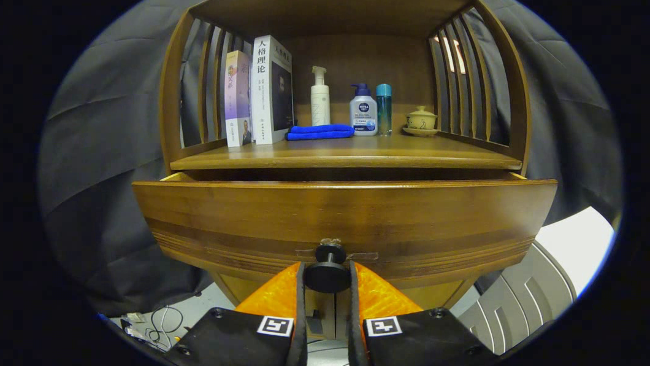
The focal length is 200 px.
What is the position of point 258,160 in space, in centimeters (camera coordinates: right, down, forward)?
(-8.0, -3.1, 23.2)

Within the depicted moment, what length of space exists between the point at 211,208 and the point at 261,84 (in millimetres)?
282

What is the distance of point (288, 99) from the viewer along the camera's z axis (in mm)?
440

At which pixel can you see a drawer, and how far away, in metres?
[345,215], 0.156 metres

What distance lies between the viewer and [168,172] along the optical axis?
0.248 meters

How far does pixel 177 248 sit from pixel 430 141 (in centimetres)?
46.4

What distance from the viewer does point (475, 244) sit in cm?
15.3

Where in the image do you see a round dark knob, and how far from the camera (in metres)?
[328,276], 0.132 metres

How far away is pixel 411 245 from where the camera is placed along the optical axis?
0.159 meters

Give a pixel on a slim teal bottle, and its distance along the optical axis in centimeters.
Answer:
(384,109), 41.8 centimeters

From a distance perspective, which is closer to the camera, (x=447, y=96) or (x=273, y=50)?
(x=273, y=50)

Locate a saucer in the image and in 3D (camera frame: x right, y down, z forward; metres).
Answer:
[420,132], at (0.219, -0.135, 0.415)

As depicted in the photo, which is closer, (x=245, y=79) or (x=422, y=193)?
(x=422, y=193)

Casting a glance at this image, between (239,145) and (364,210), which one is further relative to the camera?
(239,145)

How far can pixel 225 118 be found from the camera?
0.345 meters

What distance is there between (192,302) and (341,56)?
4.450 ft

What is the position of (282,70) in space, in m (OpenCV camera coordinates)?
(-0.097, -0.289, 0.381)

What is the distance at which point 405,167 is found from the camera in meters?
0.221

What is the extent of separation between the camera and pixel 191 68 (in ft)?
2.001

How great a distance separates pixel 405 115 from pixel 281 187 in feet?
1.604

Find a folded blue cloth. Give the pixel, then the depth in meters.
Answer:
[321, 132], 0.389 meters

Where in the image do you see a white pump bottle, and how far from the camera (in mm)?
[319, 98], 416 mm

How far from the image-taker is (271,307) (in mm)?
82
